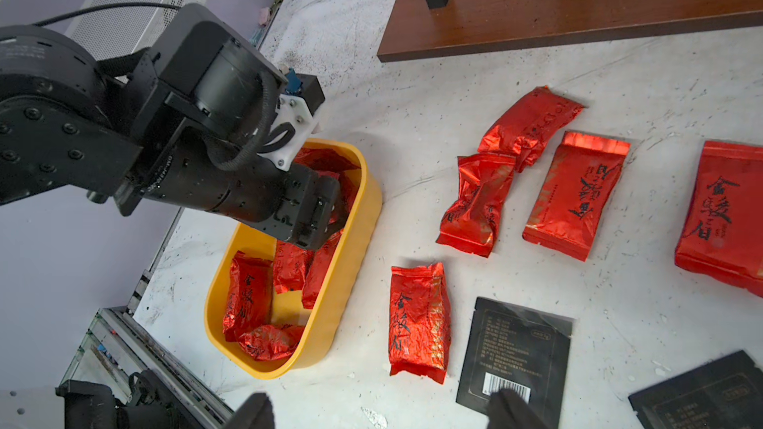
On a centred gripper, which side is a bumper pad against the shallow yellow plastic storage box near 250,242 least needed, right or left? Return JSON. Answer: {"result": "right"}
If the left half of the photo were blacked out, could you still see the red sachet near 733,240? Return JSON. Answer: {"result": "yes"}
